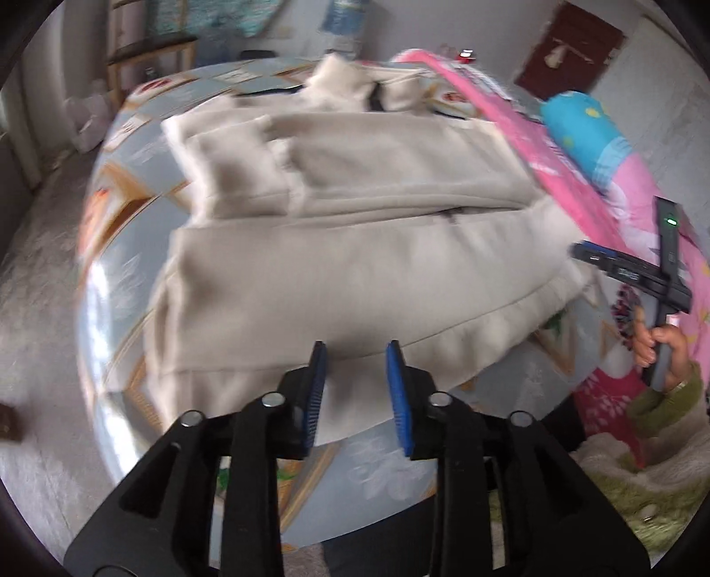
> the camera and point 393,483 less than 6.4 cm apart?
no
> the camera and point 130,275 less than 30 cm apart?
yes
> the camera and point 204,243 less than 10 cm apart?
no
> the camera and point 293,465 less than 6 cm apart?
no
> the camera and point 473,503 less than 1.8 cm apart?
no
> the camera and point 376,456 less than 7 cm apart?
no
